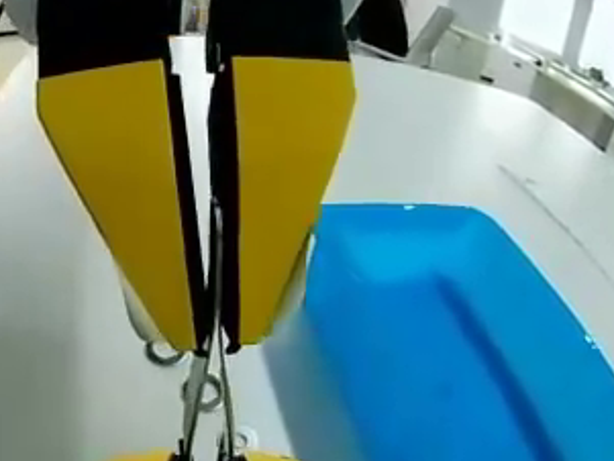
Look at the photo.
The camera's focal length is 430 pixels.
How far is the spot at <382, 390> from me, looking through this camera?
7.3 in
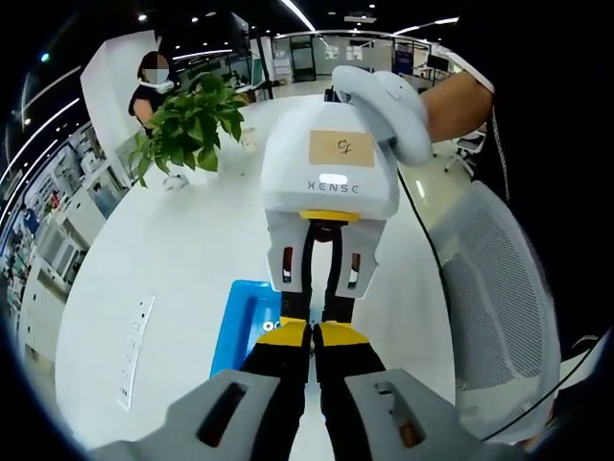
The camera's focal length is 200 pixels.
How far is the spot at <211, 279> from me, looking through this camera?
14.0 in
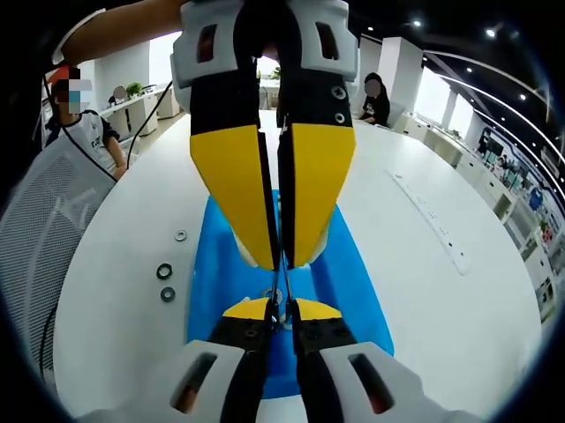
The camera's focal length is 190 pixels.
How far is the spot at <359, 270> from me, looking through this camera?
5.0 in
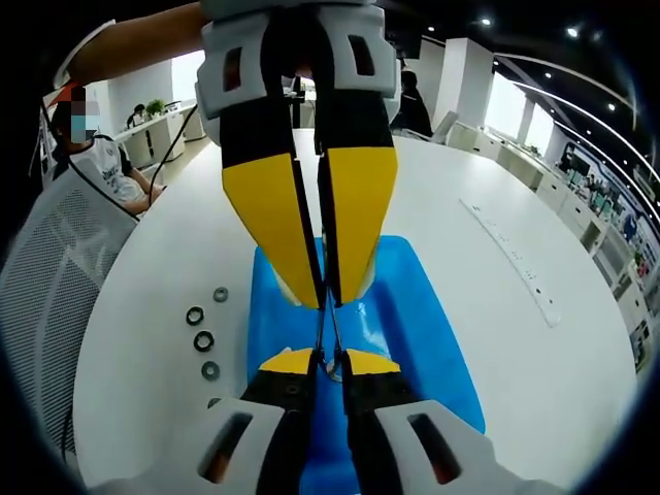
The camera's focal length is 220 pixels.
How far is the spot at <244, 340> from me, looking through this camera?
6.0 in
